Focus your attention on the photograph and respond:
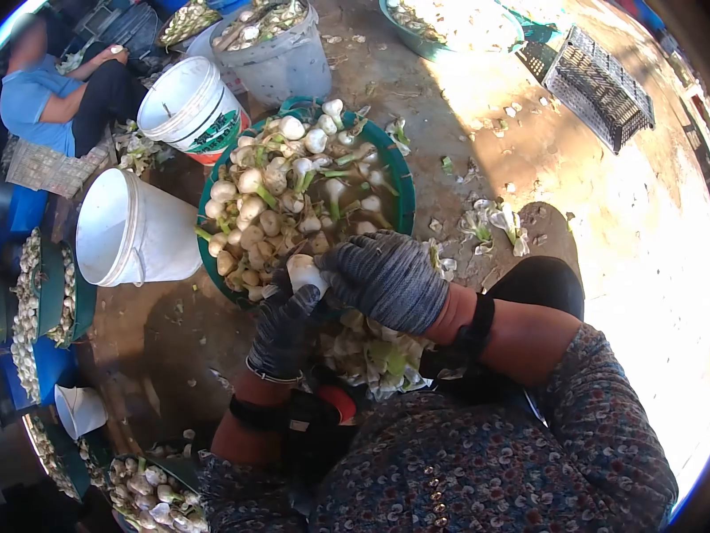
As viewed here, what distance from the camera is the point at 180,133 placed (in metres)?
0.577

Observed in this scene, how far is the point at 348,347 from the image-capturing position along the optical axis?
66.8 centimetres

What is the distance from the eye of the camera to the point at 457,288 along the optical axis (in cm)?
26.6

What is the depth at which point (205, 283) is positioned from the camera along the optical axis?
2.602 ft

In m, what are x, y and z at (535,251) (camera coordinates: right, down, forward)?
(0.521, -0.044, 0.658)

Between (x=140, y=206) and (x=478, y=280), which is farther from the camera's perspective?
(x=478, y=280)

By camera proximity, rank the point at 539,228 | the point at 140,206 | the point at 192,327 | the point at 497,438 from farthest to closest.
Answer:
the point at 192,327 > the point at 539,228 > the point at 140,206 > the point at 497,438

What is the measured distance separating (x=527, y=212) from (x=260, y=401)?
803mm

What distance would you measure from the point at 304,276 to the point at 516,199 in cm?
70.3

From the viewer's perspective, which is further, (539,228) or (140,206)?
(539,228)

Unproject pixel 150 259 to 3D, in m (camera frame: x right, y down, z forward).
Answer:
(-0.514, -0.021, 0.548)

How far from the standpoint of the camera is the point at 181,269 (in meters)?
0.695

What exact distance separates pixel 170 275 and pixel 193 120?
458 mm

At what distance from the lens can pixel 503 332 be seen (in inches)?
9.39

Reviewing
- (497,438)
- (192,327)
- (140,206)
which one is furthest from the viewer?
(192,327)

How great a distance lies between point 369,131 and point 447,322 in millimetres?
509

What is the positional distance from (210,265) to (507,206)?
81.3 cm

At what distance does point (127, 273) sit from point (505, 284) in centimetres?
78.3

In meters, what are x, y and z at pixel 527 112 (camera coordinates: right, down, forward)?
(0.619, -0.541, 0.705)

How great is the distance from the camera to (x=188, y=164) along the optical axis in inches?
32.60

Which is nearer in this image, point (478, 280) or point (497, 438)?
point (497, 438)

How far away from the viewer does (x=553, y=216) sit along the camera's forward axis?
671 mm

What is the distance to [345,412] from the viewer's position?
22.88 inches
